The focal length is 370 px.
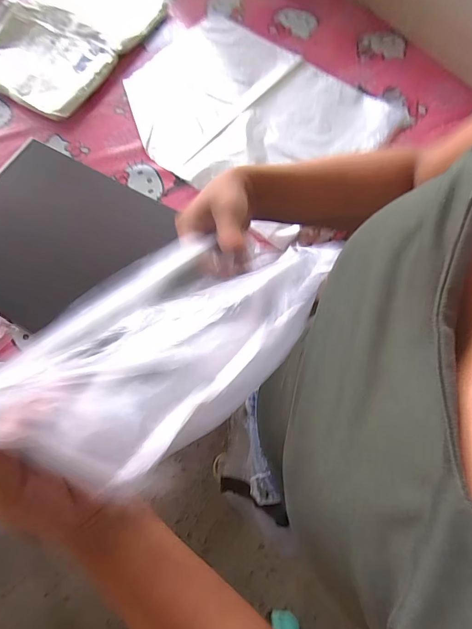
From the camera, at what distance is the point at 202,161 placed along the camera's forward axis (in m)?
0.572

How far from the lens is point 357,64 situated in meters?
0.667

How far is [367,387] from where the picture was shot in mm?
186

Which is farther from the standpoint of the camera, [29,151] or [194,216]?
[29,151]

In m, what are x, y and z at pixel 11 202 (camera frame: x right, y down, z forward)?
(-0.348, -0.169, 0.558)

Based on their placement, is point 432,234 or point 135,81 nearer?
point 432,234

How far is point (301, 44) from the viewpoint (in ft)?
2.221

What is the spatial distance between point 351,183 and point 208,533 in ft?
3.748

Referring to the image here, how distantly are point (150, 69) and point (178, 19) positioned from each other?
0.472ft

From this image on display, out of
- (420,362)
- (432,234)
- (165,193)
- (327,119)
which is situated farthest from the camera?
(327,119)

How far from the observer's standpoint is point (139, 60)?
2.191ft

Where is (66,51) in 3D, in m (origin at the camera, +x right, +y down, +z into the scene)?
(-0.294, -0.444, 0.646)

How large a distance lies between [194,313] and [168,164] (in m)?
0.420

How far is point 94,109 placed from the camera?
0.617 metres

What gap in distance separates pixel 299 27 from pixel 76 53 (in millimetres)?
403

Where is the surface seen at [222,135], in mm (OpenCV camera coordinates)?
(-24, -273, 594)

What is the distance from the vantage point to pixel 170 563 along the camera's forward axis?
250mm

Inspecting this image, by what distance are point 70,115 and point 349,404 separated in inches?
25.55

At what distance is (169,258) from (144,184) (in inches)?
12.17

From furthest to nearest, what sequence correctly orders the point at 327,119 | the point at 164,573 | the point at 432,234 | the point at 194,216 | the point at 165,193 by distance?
the point at 327,119, the point at 165,193, the point at 194,216, the point at 164,573, the point at 432,234

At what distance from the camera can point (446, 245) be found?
19.1 cm

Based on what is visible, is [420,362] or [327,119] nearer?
[420,362]

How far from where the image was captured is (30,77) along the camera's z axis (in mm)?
629
